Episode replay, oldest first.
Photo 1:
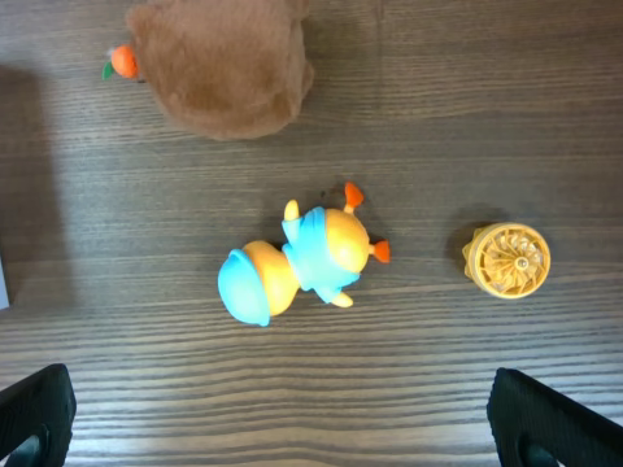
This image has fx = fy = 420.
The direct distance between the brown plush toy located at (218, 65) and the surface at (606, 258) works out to 29.7 cm.
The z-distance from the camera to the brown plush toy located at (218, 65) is 21.3 cm.
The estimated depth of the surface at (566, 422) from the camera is 7.3 cm.
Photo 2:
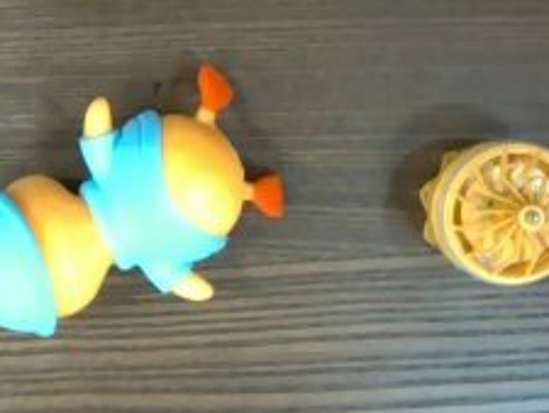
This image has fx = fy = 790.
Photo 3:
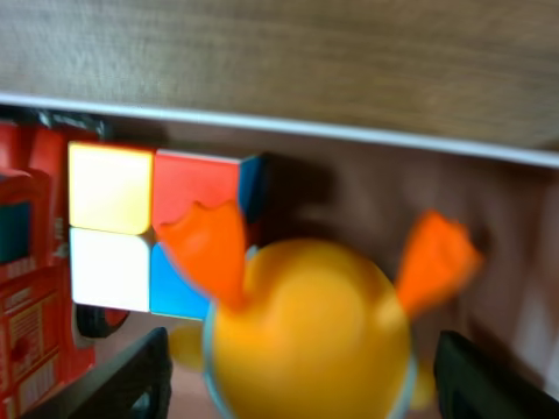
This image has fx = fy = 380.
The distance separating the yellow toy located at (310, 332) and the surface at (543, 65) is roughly 13.1 cm.
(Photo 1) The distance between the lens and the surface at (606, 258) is 31.4 cm.
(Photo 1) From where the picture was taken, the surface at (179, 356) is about 30.9 cm away.
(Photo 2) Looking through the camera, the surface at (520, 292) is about 33.5 cm away.
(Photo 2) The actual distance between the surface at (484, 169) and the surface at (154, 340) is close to 13.5 cm.
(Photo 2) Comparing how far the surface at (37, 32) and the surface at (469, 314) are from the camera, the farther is the surface at (469, 314).
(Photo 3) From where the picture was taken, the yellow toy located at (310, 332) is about 10.1 cm away.
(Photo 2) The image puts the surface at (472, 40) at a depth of 32.1 cm.
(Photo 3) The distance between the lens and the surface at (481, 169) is 14.6 cm.
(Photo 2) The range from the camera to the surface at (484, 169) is 30.2 cm.
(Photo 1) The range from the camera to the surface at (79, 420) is 30.9 cm.
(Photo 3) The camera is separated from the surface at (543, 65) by 13.5 cm.
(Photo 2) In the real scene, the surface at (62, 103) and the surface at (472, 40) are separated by 15.7 cm, point to point.
